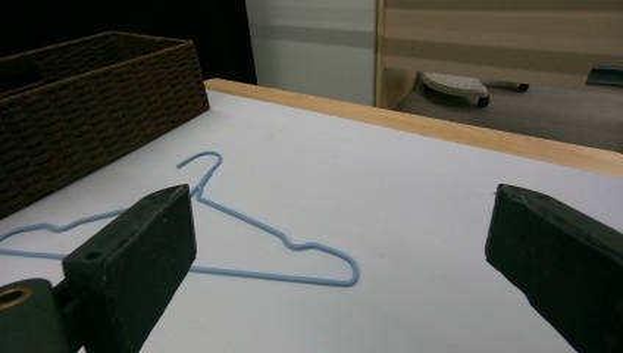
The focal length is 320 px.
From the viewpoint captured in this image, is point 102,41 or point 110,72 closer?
point 110,72

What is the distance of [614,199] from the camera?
0.316 m

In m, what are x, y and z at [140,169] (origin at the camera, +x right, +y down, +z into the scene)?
(-0.237, -0.009, 0.441)

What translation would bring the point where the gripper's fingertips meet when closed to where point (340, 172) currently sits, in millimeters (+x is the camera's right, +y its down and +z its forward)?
(27, -11, 281)

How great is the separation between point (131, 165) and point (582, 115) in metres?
1.952

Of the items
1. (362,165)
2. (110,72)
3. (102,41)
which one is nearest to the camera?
(362,165)

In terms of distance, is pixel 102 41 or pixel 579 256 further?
pixel 102 41

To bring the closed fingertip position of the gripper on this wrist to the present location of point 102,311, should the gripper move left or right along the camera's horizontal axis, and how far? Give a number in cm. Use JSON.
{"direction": "left", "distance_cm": 4.6}

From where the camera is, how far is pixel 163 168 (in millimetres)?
438

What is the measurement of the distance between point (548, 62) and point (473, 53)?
25.5 centimetres

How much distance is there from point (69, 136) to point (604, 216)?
60.5 centimetres

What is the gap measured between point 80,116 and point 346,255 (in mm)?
384

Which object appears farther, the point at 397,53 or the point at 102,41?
the point at 397,53

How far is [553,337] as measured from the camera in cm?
21.8

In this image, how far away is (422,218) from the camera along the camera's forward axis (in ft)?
1.052

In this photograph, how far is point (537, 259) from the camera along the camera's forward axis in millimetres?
77

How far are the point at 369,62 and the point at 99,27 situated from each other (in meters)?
1.087

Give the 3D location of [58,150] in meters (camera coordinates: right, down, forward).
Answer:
(-0.321, -0.032, 0.402)

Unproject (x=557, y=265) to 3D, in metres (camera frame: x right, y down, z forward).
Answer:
(0.056, 0.020, 0.072)

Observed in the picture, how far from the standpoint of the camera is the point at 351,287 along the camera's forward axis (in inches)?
10.44

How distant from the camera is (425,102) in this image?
1833 millimetres

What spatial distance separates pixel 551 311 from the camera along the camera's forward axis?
0.243 feet

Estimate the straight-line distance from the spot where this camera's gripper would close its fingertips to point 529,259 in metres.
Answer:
0.058

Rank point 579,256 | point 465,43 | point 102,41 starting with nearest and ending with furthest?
point 579,256
point 102,41
point 465,43

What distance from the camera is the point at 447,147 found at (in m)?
0.416

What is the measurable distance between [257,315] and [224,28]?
143.4cm

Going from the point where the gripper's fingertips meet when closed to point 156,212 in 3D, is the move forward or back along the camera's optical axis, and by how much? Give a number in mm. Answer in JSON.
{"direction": "back", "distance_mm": 42}
